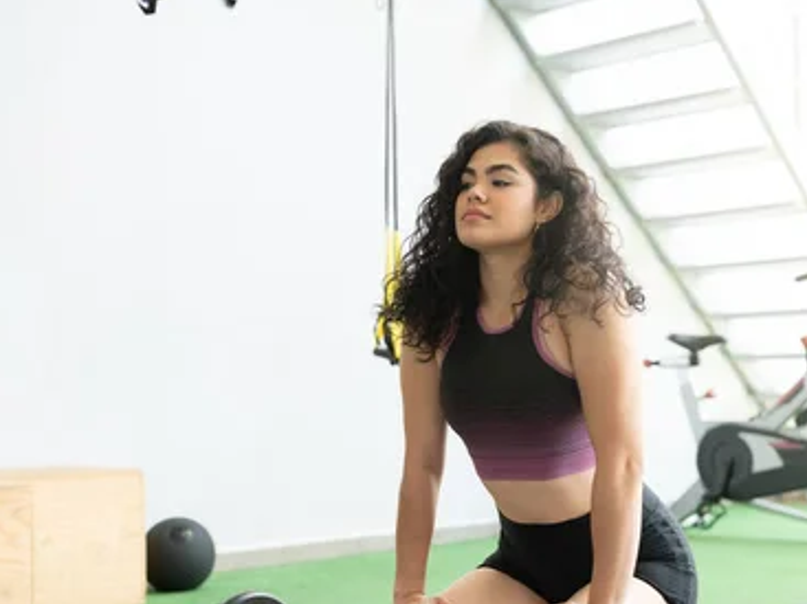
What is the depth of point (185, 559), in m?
3.494
